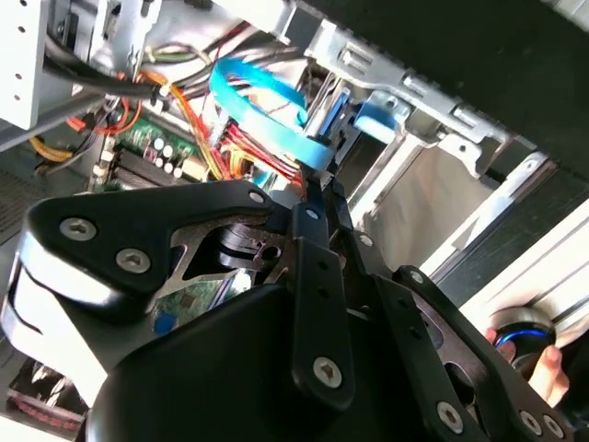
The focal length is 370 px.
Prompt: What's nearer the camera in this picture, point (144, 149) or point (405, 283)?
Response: Point (405, 283)

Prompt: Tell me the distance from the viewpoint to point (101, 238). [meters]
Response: 0.073 m

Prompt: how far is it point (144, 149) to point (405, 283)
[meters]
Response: 0.282 m

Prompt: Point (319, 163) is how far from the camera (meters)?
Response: 0.145 m

